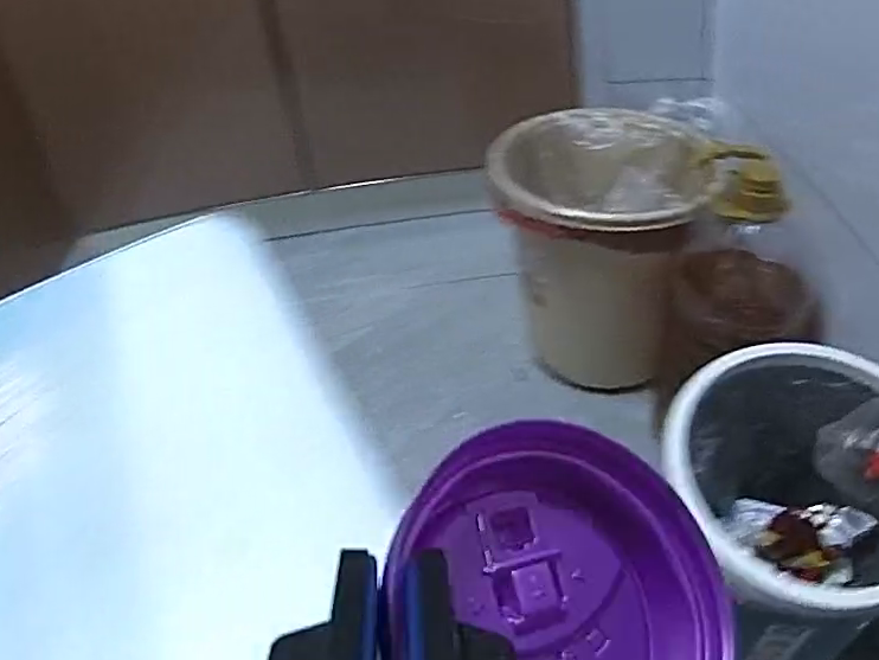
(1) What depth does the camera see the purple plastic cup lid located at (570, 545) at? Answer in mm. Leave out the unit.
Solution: 138
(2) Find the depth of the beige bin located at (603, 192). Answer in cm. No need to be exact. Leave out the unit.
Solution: 86
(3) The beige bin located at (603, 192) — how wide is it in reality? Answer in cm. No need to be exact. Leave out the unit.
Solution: 19
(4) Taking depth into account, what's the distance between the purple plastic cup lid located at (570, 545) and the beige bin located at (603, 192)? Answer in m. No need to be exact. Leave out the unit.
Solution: 0.81
